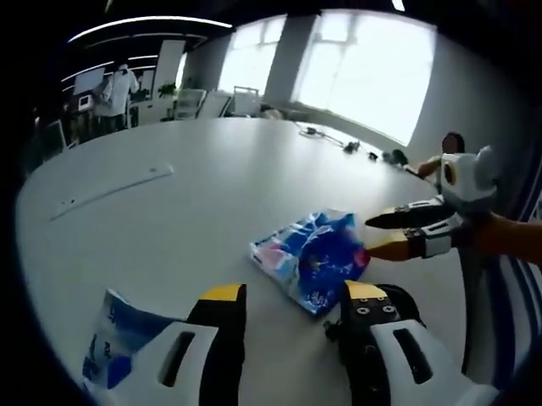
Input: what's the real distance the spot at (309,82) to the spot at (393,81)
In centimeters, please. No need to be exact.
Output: roughly 116 centimeters
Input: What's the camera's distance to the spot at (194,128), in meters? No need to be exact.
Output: roughly 0.57 meters
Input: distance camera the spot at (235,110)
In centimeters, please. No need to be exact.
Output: roughly 170 centimeters
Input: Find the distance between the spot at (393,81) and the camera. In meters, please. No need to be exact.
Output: roughly 1.38 meters
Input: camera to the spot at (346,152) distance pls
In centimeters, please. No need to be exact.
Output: roughly 77 centimeters
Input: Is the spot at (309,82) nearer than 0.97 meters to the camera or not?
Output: no
